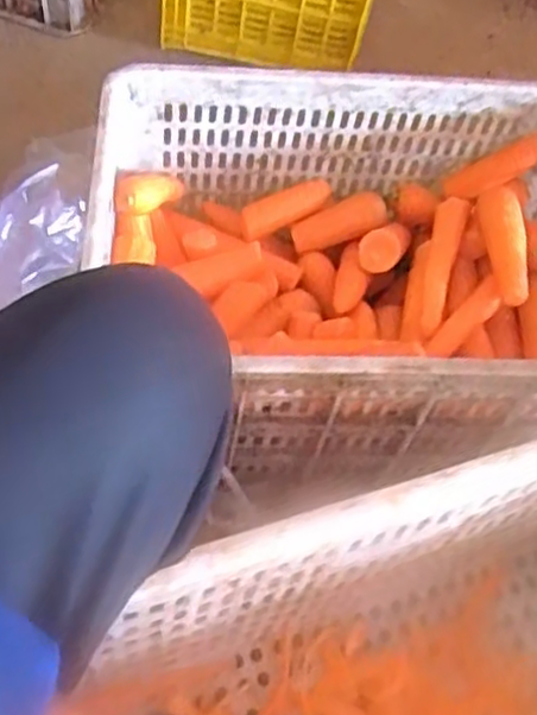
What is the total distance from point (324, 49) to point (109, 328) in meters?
0.855

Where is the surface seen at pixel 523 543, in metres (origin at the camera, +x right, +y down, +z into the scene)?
(0.256, 0.181, 0.882)

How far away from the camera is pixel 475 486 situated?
1.959 ft

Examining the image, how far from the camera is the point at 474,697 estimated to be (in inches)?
31.78

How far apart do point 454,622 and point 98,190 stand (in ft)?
1.732

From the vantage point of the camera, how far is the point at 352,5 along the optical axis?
3.550ft

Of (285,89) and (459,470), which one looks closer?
(459,470)

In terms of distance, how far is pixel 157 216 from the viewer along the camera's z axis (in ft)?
3.011

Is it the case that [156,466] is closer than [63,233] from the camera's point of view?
Yes

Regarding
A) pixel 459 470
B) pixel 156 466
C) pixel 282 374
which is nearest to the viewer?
pixel 156 466

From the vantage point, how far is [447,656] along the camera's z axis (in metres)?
0.817

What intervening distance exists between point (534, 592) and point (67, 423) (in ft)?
2.032

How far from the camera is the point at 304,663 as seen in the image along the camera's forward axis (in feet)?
2.630

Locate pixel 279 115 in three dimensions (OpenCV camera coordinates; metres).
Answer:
(0.013, -0.264, 0.865)

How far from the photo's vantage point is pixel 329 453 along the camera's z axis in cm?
82.0

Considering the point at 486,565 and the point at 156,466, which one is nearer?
the point at 156,466

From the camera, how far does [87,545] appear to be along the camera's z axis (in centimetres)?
38.6

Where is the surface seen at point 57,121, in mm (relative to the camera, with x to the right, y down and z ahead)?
(-337, -374, 1247)

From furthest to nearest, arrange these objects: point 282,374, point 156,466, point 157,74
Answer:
point 157,74 → point 282,374 → point 156,466

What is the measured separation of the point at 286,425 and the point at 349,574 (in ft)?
0.459

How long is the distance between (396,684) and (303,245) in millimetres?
457

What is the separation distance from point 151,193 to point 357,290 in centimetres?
24.5

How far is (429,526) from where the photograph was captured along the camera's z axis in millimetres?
623
